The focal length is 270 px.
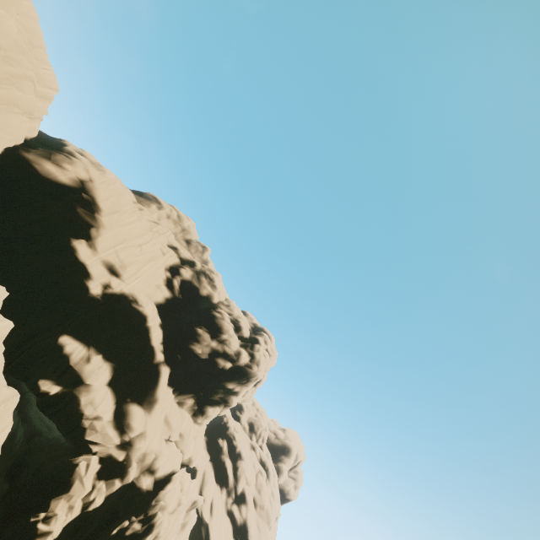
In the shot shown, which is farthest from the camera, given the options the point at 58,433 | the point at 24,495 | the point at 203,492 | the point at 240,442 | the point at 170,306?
the point at 240,442

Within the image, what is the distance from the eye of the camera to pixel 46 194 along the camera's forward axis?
2359 cm

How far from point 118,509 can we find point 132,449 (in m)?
3.82

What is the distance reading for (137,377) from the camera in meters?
25.5

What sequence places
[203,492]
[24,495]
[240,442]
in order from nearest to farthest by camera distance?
[24,495] → [203,492] → [240,442]

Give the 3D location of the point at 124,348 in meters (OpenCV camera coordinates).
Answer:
(-13.97, 7.49, 25.92)

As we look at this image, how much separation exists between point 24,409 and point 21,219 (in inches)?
598

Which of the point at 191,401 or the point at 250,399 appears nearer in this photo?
the point at 191,401

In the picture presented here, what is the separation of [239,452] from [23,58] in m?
56.8

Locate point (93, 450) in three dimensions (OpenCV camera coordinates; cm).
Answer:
(-1279, 1303, 1953)

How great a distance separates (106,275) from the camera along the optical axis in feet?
85.8

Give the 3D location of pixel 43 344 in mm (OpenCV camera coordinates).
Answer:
(-18263, 6020, 21766)

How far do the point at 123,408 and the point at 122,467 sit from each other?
4.28m

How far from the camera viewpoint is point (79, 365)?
21.8 m

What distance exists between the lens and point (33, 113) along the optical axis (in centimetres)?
2203

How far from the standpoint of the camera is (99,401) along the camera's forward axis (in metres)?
21.6

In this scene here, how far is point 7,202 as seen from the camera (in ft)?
72.2

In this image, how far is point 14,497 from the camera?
16734 mm

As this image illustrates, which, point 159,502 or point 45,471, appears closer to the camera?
point 45,471

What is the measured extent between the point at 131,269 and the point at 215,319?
1190cm

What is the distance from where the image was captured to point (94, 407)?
2109 cm

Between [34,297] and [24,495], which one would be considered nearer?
[24,495]

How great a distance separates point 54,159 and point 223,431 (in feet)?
161
